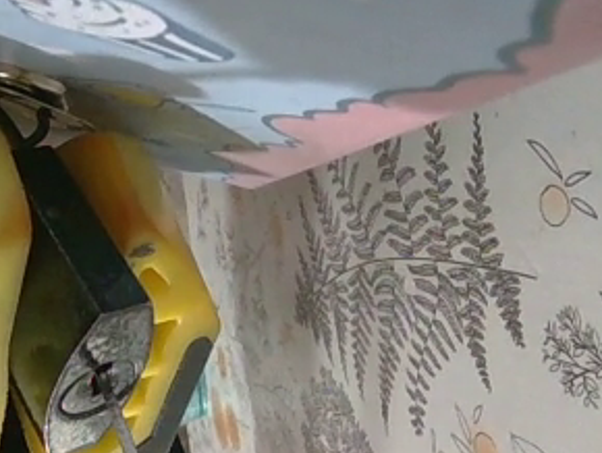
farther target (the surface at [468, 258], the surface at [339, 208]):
The surface at [339, 208]
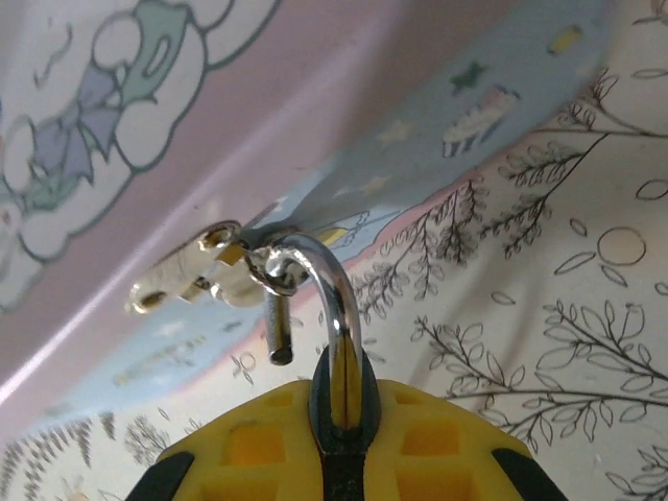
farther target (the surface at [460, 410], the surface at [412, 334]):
The surface at [412, 334]
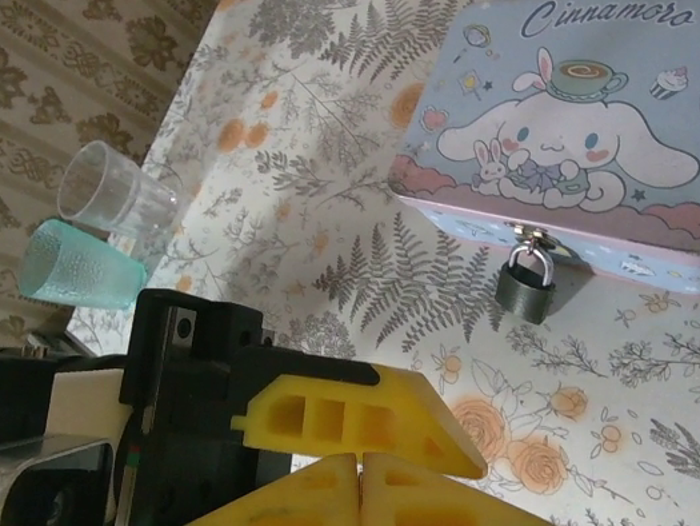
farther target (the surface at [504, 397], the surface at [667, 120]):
The surface at [504, 397]
